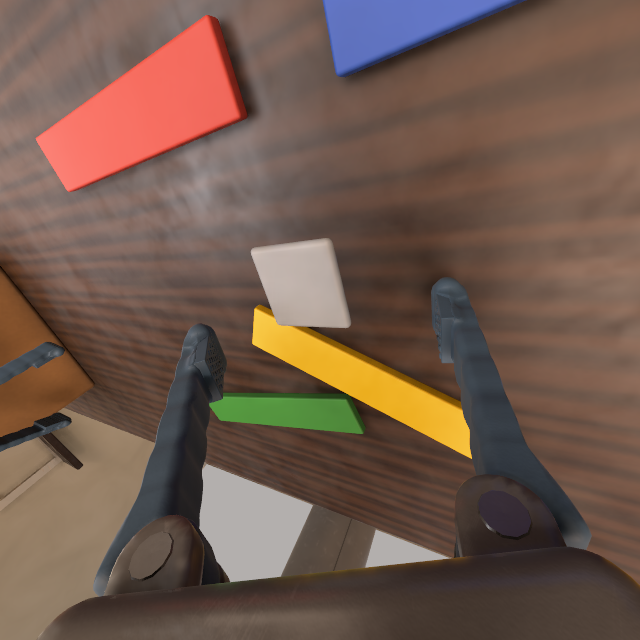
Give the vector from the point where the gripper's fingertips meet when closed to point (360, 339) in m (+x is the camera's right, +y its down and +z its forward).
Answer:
(0.029, 0.012, 0.052)

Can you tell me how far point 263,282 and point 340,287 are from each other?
1.84 inches

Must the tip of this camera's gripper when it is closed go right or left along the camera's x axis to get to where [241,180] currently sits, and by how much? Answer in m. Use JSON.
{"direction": "left", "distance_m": 0.055}

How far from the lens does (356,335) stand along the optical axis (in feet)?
0.748

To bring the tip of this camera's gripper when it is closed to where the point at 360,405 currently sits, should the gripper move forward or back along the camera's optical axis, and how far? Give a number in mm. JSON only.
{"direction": "forward", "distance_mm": 94}

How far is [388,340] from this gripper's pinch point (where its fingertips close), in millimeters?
64

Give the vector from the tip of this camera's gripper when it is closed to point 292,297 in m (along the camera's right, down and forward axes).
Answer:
(-0.017, -0.015, -0.012)

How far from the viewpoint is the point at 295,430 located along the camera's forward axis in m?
0.346

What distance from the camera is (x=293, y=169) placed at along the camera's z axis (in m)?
0.179

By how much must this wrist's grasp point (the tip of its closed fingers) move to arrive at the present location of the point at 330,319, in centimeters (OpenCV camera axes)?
(0.4, -0.3, -1.6)

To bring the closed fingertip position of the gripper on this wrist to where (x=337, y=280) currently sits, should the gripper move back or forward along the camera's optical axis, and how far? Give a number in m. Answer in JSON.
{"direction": "back", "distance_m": 0.030}

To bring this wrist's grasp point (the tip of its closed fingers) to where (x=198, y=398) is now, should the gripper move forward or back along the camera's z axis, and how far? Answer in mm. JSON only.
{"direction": "back", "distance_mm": 48}

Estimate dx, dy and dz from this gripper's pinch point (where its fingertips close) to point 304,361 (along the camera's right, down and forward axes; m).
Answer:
(-0.015, 0.034, 0.081)

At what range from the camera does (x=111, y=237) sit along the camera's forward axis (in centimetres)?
30.0

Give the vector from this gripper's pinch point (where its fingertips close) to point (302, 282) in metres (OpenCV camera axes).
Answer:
(-0.011, -0.022, -0.021)

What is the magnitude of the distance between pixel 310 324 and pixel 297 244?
47 millimetres

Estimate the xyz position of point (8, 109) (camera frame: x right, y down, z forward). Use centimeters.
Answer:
(-27.7, -18.8, 26.4)

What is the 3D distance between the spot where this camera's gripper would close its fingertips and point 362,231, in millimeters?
62

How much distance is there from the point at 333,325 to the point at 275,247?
0.169 ft

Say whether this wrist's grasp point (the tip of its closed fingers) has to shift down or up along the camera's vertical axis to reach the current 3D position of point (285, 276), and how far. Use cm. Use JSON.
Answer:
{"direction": "up", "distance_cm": 2.6}
